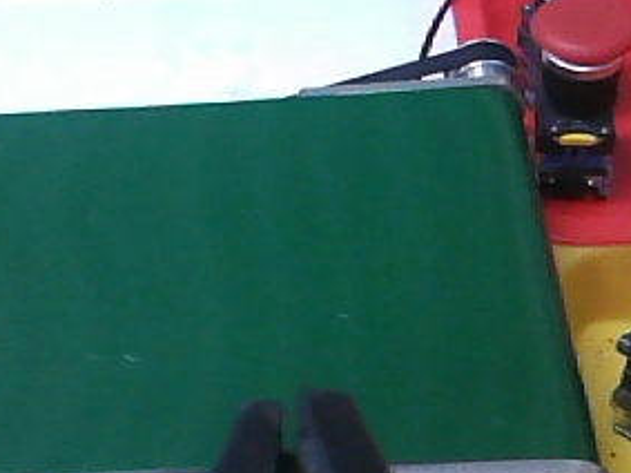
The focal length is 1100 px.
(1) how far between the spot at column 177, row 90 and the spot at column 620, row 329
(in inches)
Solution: It comes to 9.0 inches.
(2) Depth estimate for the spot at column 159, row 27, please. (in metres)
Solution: That's 0.542 metres.
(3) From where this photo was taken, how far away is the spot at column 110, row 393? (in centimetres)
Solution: Somewhere near 30.9 centimetres.
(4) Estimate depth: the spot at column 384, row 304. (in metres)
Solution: Roughly 0.324 metres.
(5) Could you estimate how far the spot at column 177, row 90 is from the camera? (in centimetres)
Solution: 50.8 centimetres.
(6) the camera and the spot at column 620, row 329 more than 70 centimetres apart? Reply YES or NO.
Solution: NO
